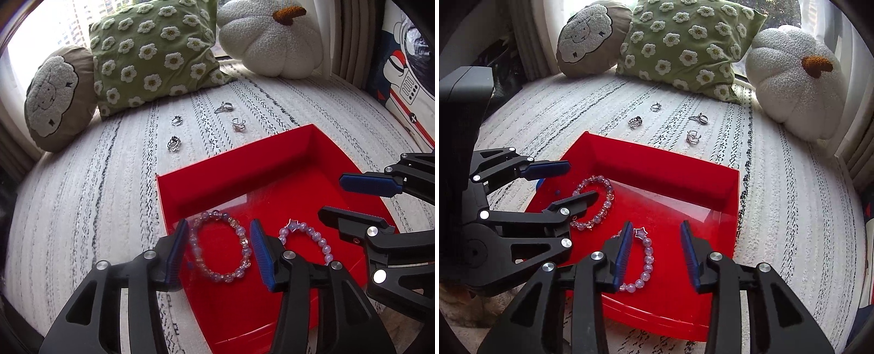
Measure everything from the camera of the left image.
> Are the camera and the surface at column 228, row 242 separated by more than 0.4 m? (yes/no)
no
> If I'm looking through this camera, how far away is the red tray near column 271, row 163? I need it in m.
roughly 0.202 m
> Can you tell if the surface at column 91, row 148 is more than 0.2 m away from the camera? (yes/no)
yes
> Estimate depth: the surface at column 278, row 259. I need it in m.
roughly 0.076 m
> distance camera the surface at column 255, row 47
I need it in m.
roughly 0.323 m
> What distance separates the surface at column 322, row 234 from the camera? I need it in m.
roughly 0.153 m
